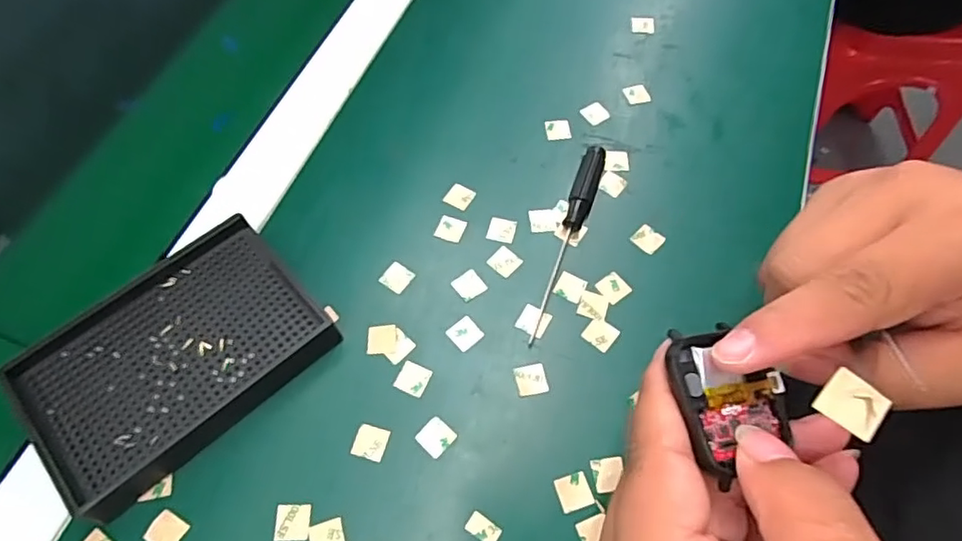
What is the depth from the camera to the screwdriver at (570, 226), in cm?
32.9
